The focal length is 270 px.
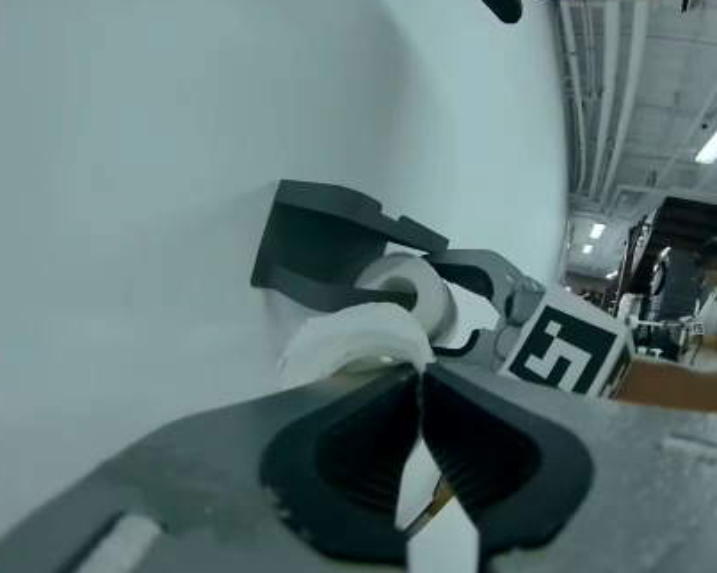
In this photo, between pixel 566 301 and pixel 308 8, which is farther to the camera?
pixel 308 8

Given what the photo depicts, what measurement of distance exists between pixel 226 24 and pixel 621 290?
5165 mm

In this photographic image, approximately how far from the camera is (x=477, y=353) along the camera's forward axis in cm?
21.8

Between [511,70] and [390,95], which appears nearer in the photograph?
[390,95]

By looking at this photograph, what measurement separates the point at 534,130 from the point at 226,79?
1096 millimetres

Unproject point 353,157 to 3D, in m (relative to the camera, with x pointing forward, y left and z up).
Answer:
(0.274, 0.009, 0.141)

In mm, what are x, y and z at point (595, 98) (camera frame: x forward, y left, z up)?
(1113, -1627, 1237)

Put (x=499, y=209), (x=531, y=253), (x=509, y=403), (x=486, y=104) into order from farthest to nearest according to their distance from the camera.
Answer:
(x=531, y=253)
(x=499, y=209)
(x=486, y=104)
(x=509, y=403)

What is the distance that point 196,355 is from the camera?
0.233 m

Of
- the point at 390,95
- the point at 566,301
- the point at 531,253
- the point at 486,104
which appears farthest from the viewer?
the point at 531,253

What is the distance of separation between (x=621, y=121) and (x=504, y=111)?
70.33 inches

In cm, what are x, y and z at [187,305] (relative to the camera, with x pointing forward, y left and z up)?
(21.4, 14.1, -2.0)

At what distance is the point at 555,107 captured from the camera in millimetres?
1035

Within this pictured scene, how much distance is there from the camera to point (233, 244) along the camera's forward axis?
225 mm

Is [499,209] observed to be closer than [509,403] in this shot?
No

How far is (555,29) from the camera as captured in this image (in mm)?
781

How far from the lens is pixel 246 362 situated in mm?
273

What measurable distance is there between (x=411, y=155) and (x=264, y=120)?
0.217 m

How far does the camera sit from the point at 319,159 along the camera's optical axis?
0.815ft

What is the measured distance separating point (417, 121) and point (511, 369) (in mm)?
331

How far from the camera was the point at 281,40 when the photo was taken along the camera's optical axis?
172 millimetres

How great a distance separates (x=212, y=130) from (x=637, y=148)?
3297 millimetres

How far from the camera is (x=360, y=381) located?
0.093 m
